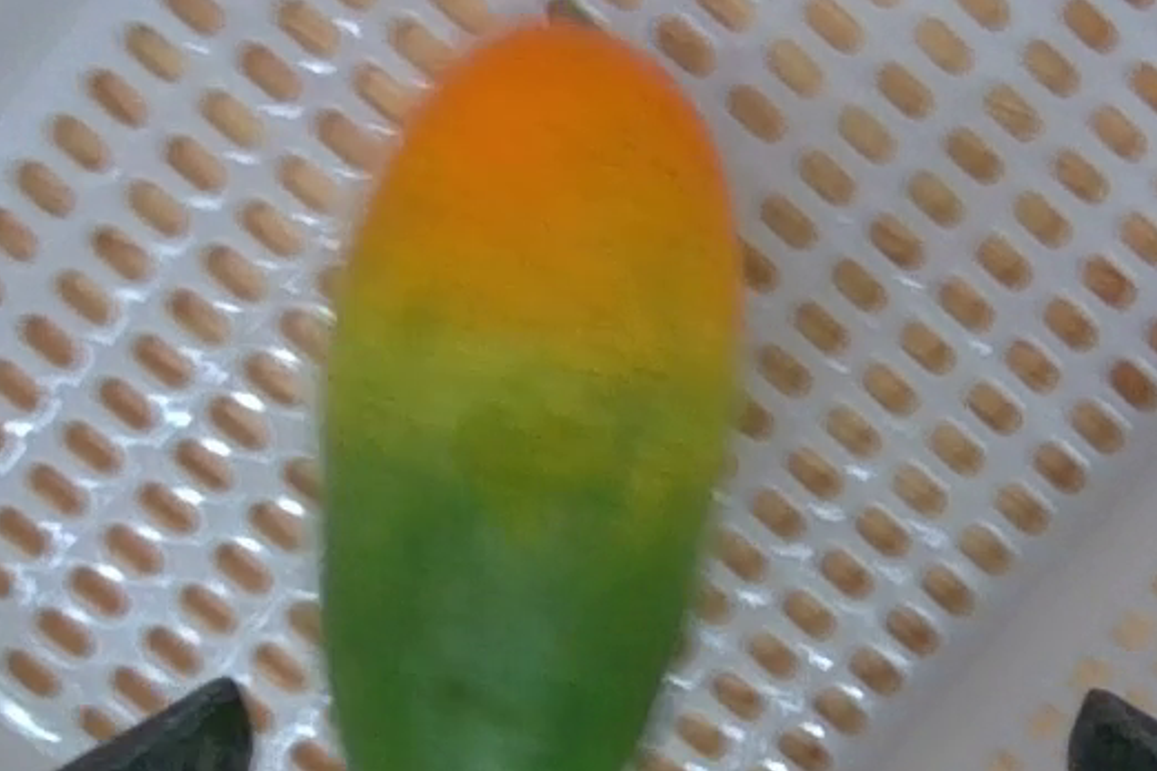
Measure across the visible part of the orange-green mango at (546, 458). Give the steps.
True span ~ 5.4 cm
Opposite edges: (324, 458), (728, 458)
Span in the image = 728 - 324 = 404 px
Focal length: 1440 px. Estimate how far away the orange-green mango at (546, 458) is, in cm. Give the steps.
Depth = focal length * true span / span in the image = 1440 * 5.4 / 404 = 19.2 cm
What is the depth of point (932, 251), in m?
0.243
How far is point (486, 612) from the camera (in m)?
0.184
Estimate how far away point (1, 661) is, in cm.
24.9
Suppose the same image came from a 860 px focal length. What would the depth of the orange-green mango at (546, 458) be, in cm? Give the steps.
Depth = focal length * true span / span in the image = 860 * 5.4 / 404 = 11.5 cm
